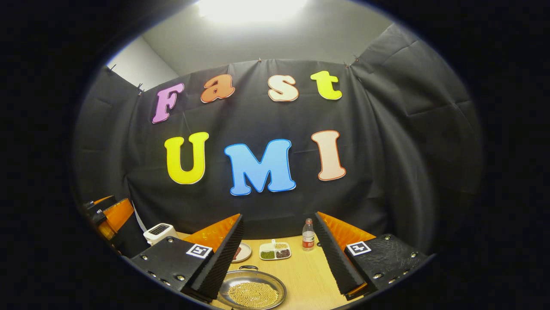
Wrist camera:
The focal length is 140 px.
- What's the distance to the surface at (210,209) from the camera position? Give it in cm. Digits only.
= 67.2
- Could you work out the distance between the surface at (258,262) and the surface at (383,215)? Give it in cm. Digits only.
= 83.2
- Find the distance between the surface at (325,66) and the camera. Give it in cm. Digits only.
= 73.1
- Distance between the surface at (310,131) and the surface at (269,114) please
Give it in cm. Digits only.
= 24.2
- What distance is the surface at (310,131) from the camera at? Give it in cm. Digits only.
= 70.9
